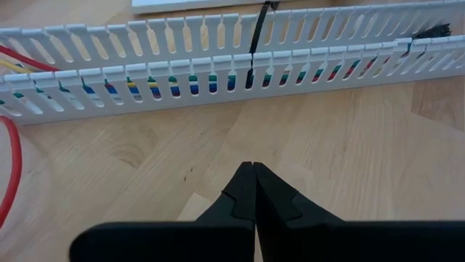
Query: with the white slotted rail at pixel (217, 73) stationary, does the gripper need to move left to line up with it? True or false?
Result: true
Query: Will moving the gripper forward by 14 cm undershoot the ziptie at pixel (256, 36) at the fingertips? True or false?
Result: false
Query: Using the wrist camera's axes, express the position of the ziptie at pixel (256, 36) relative to the white slotted rail at pixel (217, 73) as left/right, up/down and forward/back distances. [cm]
Result: 3.0 cm right, 3.5 cm up and 2.1 cm forward
